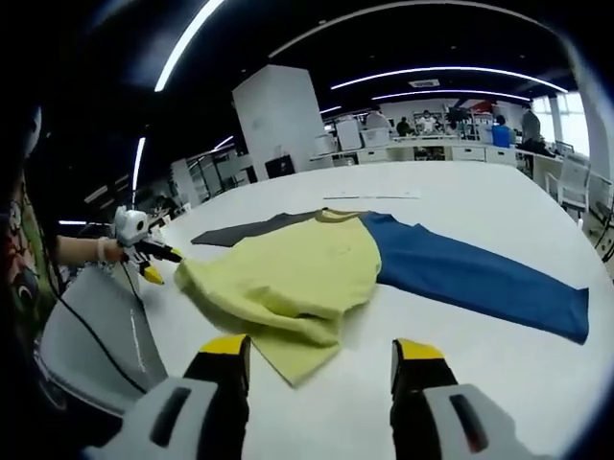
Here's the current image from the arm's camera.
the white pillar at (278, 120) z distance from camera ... 255.2 centimetres.
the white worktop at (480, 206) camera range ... 33.0 centimetres.
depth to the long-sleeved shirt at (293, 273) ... 28.7 centimetres.
